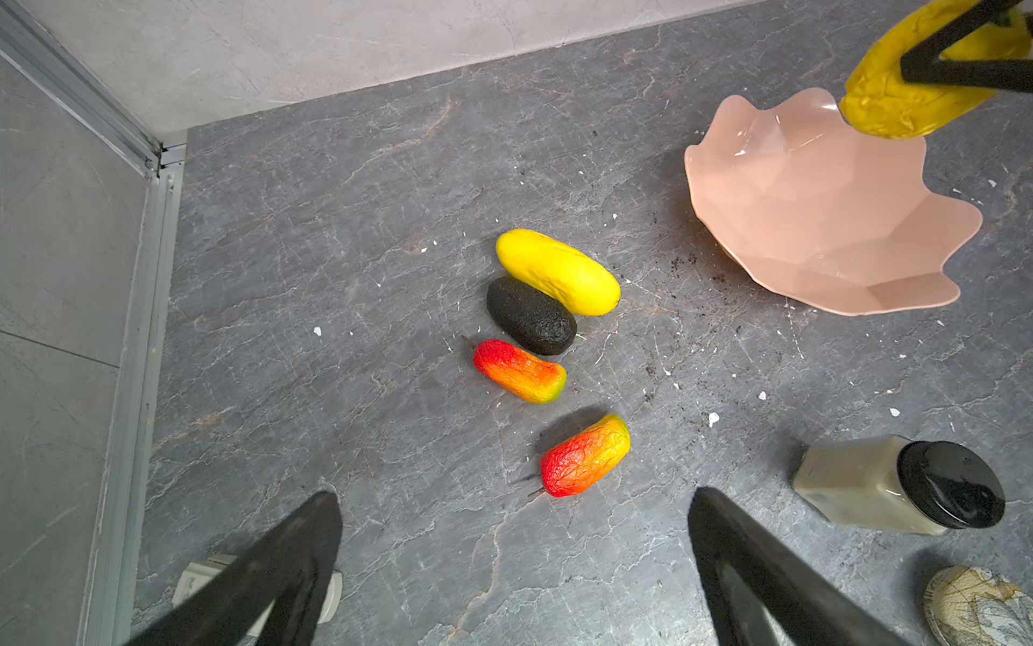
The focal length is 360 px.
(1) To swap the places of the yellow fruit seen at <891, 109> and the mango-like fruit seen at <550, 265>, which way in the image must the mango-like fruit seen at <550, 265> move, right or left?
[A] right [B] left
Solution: [A]
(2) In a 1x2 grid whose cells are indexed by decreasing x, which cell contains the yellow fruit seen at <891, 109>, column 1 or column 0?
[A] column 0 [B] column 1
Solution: [A]
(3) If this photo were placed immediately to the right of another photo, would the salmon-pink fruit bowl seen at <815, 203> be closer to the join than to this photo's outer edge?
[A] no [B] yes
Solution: [A]
